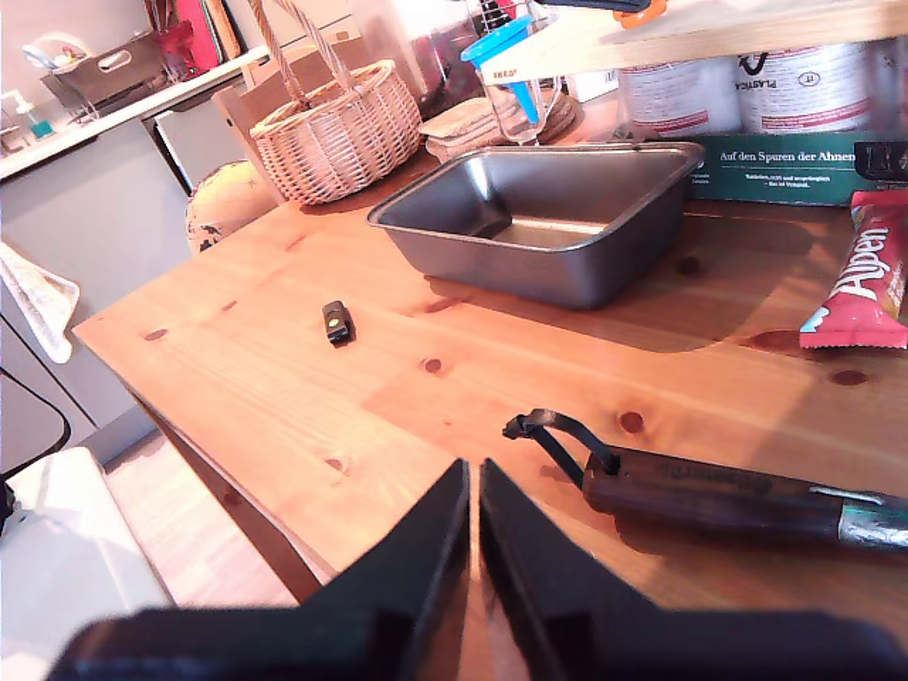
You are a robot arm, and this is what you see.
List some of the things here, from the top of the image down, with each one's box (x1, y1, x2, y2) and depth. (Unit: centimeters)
1. wicker basket: [248, 0, 421, 204]; 85.4 cm
2. blue plastic funnel: [461, 16, 539, 125]; 68.8 cm
3. folded beige cloth: [426, 95, 577, 163]; 78.7 cm
4. dark green box: [688, 132, 904, 206]; 44.2 cm
5. metal loaf pan: [367, 142, 704, 309]; 57.0 cm
6. red snack bar: [800, 190, 908, 349]; 33.1 cm
7. white towel: [0, 243, 79, 363]; 190.2 cm
8. dark wooden handle tool: [504, 409, 908, 549]; 27.9 cm

